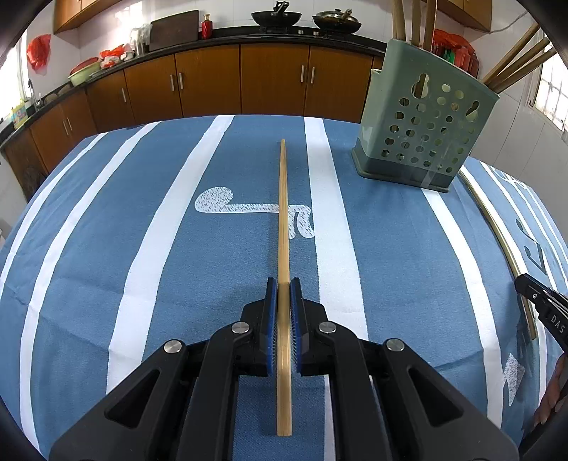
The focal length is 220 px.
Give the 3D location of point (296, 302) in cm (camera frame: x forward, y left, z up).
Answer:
(9.4, -0.6, -3.2)

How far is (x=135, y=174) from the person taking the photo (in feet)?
0.66

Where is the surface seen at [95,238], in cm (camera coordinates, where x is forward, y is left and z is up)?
(14.3, 16.8, -0.7)

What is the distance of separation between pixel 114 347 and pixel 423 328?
0.20 meters

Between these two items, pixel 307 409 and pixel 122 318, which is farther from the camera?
pixel 122 318

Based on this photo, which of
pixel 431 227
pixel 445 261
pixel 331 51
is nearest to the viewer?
pixel 445 261

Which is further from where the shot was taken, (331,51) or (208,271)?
(331,51)

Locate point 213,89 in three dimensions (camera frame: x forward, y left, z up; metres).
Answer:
(1.043, 0.404, 0.820)

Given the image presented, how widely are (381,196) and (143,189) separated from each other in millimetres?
234

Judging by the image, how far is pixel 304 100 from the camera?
1141mm

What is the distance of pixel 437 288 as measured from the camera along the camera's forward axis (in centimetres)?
13.3

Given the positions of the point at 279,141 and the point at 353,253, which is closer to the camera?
the point at 353,253

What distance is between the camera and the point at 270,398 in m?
0.09

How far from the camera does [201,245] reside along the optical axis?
0.15 metres

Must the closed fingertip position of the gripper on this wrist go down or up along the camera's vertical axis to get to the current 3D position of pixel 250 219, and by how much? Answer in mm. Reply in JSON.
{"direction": "up", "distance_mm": 43}

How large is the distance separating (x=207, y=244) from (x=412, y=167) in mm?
210

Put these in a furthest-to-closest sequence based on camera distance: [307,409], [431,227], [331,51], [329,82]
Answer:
1. [329,82]
2. [331,51]
3. [431,227]
4. [307,409]

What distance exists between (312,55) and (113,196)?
4.050ft

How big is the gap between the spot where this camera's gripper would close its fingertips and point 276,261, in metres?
0.02

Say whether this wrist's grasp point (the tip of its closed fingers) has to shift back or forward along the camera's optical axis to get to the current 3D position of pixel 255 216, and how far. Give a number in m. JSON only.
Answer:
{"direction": "forward", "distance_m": 0.039}

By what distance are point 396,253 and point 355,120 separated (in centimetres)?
136.6

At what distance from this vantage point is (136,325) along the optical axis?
105 millimetres

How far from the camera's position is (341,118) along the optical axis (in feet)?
4.05

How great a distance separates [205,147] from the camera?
235 millimetres

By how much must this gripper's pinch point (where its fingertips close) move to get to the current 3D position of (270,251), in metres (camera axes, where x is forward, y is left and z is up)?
(0.018, 0.008, 0.020)

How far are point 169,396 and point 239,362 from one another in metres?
0.03

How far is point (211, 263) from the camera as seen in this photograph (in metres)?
0.14
